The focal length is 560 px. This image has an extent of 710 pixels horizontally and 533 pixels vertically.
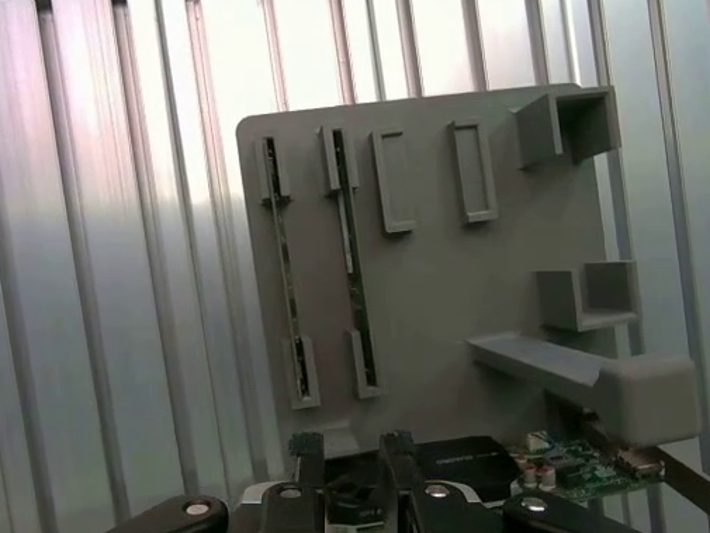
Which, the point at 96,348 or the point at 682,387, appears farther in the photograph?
the point at 96,348

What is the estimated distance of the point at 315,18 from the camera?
319 millimetres

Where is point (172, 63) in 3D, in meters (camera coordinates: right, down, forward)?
(-0.102, -0.113, 0.307)

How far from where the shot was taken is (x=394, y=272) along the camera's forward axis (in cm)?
31.5

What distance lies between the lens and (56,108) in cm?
29.8

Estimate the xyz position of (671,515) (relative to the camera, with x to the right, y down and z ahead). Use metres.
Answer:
(0.200, 0.157, 0.351)

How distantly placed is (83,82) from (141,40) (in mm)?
39

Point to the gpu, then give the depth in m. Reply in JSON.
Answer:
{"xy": [560, 466], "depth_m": 0.266}

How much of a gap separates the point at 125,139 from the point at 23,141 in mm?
55

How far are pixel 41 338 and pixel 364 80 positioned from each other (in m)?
0.231

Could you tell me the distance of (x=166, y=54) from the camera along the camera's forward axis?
30.7 centimetres

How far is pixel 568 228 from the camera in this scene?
1.092 feet

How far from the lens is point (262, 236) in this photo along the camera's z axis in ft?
1.004

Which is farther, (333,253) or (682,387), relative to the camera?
(333,253)

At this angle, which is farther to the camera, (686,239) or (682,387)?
(686,239)

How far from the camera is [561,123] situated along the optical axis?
32.8cm

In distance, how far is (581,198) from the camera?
33.5 cm

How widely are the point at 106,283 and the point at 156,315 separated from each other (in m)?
0.033
